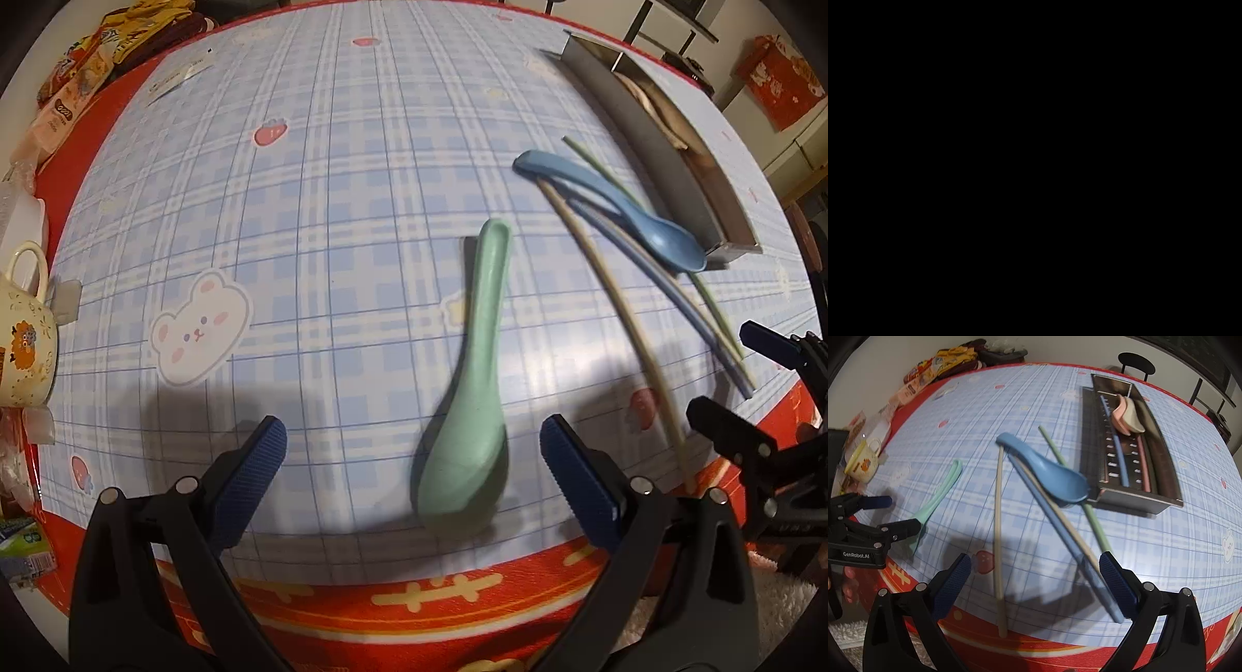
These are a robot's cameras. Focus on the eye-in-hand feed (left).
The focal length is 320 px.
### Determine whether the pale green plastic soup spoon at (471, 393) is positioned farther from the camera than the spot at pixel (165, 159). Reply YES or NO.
NO

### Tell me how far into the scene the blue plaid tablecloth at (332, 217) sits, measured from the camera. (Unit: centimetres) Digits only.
15.6

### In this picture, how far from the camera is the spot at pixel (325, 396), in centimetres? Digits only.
13.4

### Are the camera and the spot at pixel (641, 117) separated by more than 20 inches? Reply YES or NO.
NO

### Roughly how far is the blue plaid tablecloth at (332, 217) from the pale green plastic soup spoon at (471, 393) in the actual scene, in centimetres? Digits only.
11.2

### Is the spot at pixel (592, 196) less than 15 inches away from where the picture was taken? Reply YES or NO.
YES

